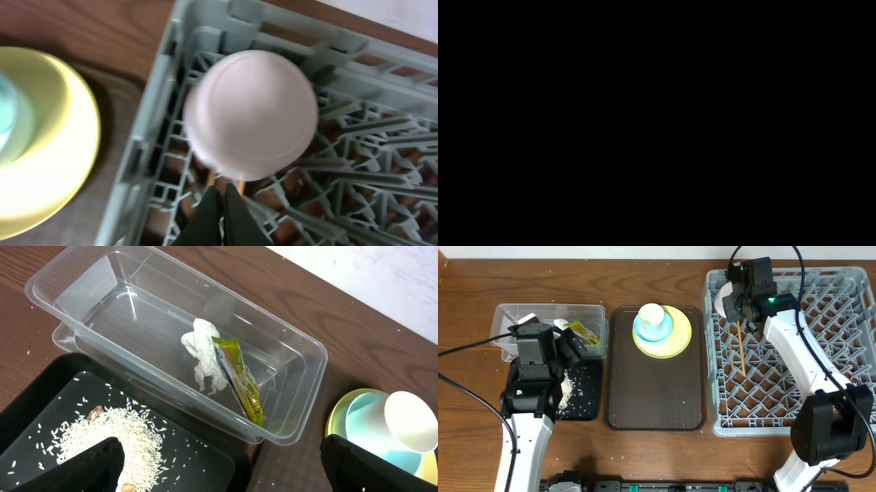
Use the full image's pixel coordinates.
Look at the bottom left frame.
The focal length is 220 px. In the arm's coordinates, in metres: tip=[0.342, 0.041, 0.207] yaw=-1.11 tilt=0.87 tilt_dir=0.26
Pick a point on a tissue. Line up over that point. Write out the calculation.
Tissue: pixel (202, 358)
Spot straight below the gripper: (181, 455)
Error right in the image ~ 0.017 m
Error up in the image ~ 0.126 m
Image right, in the arm's axes = (cos(yaw), sin(yaw)) = (cos(-1.11), sin(-1.11)) = (0.445, -0.896)
Image up, in the arm's axes = (-sin(yaw), cos(yaw)) = (0.896, 0.445)
Move = error right * image right + error up * image up = 0.017 * (0.445, -0.896) + 0.126 * (0.896, 0.445) = (0.120, 0.041) m
Target = tip + move = (0.342, 0.041) + (0.120, 0.041) = (0.462, 0.082) m
Distance to move = sqrt(0.120**2 + 0.041**2) = 0.127 m
Lined up to begin with (within 0.02 m)? 0.127 >= 0.02, so no
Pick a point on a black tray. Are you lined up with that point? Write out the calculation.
Black tray: pixel (204, 457)
Spot straight below the gripper: (181, 455)
Error right in the image ~ 0.031 m
Error up in the image ~ -0.002 m
Image right, in the arm's axes = (cos(yaw), sin(yaw)) = (cos(-1.11), sin(-1.11)) = (0.445, -0.896)
Image up, in the arm's axes = (-sin(yaw), cos(yaw)) = (0.896, 0.445)
Move = error right * image right + error up * image up = 0.031 * (0.445, -0.896) + (-0.002) * (0.896, 0.445) = (0.012, -0.029) m
Target = tip + move = (0.342, 0.041) + (0.012, -0.029) = (0.354, 0.012) m
Distance to move = sqrt(0.012**2 + (-0.029)**2) = 0.031 m
Lined up (within 0.02 m)? 0.031 >= 0.02, so no
